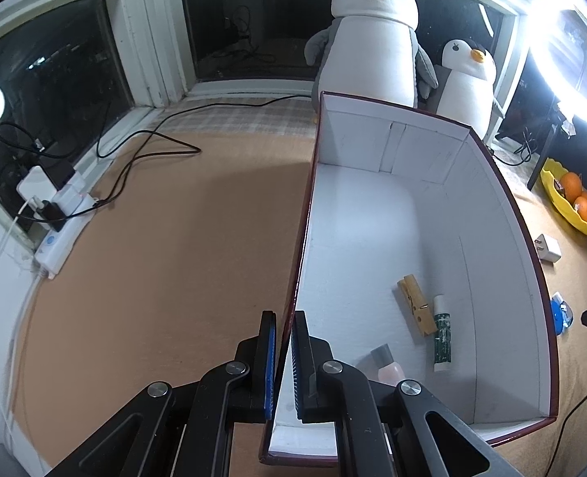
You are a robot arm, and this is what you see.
[request] how far is the spot at [362, 161] from the box located at [374, 226] in real life
[reply] The distance from the box located at [374, 226] to the spot at [362, 161] is 9.9cm.
[request] between the spot at [240, 425] and the spot at [90, 261] which is further from camera
[reply] When the spot at [240, 425] and the spot at [90, 261] are compared by camera distance, the farther is the spot at [90, 261].
[request] How far is the box located at [374, 226] from me, looking through this camera?
[reply] From where the picture was taken, the box located at [374, 226] is about 26.5cm away.
[request] Can you see whether the spot at [351, 345] or the spot at [263, 162] is farther from the camera?
[reply] As for the spot at [351, 345] and the spot at [263, 162], the farther away is the spot at [263, 162].
[request] Need depth of the spot at [362, 161] from the camera.
[reply] The scene depth at the spot at [362, 161] is 31.1cm.
[request] Looking at this photo, what's the depth of the spot at [434, 143]?
[reply] From the lens, the spot at [434, 143] is about 26.4cm away.
[request] How far away from the viewer does the spot at [160, 424] sit?
[reply] The distance from the camera to the spot at [160, 424] is 4.9cm.
